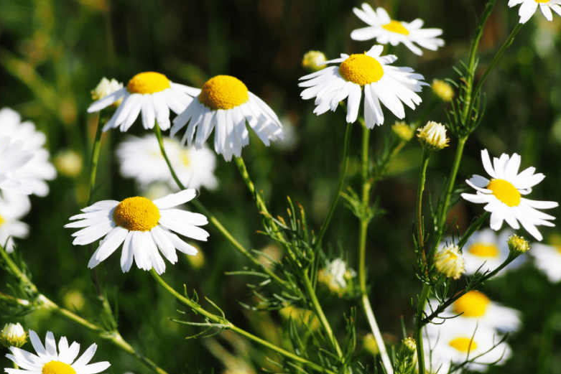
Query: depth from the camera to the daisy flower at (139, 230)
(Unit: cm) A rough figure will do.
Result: Approximately 15 cm
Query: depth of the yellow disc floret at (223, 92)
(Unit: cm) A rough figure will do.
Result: Approximately 16 cm
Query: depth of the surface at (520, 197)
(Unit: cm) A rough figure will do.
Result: Approximately 16 cm
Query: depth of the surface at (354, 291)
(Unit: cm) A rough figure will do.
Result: Approximately 19 cm
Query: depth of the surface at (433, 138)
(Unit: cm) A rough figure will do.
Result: Approximately 15 cm
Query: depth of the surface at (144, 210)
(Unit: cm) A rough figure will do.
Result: Approximately 15 cm
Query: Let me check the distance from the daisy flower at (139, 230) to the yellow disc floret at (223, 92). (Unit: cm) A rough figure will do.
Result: Approximately 4 cm
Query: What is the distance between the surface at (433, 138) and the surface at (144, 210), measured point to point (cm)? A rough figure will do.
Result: Approximately 6 cm
